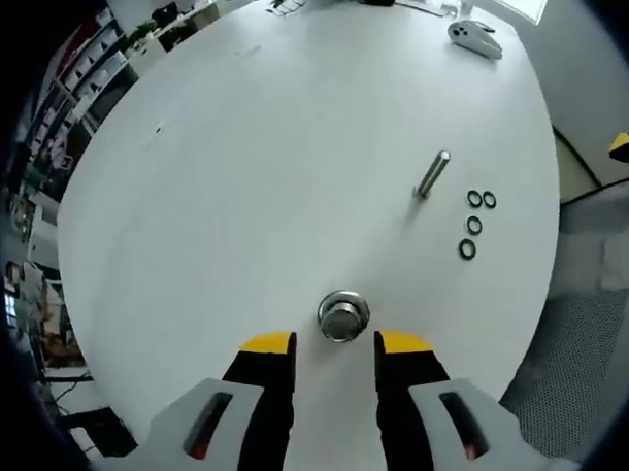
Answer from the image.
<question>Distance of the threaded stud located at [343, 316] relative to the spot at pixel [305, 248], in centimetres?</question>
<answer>8.9</answer>
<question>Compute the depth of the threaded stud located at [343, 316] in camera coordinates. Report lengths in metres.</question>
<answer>0.099</answer>
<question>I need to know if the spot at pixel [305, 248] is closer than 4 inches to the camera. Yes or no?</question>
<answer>No</answer>
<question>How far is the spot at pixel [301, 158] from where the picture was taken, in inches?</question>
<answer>8.1</answer>
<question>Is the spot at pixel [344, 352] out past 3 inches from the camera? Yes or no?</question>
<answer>Yes</answer>
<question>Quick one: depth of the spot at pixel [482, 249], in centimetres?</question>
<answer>15.6</answer>
